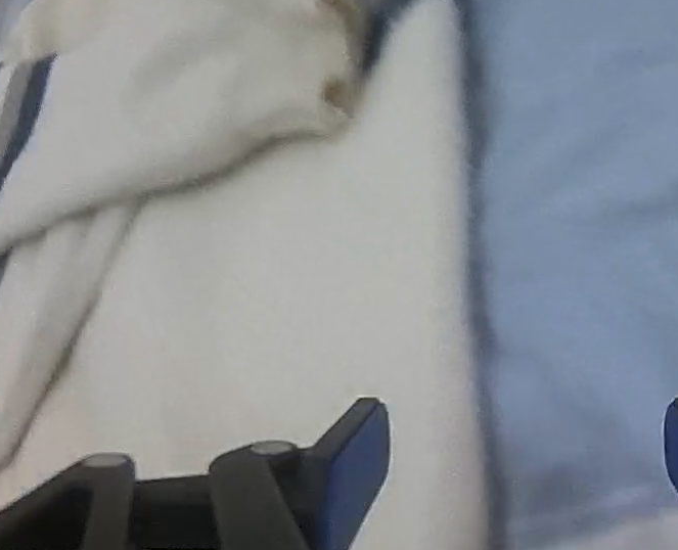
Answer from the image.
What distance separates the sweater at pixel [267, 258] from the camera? 0.289 metres, roughly.
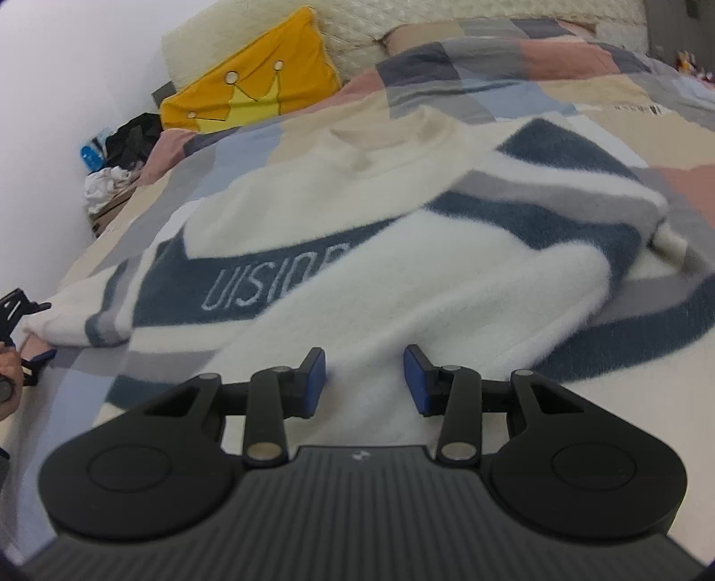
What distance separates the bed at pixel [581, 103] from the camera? 0.448 metres, roughly.
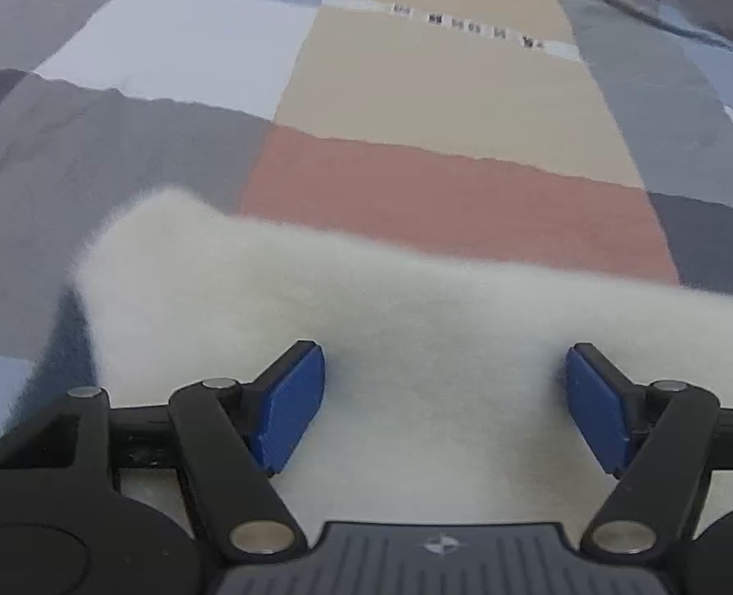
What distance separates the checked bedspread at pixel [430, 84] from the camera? 0.427 metres, roughly.
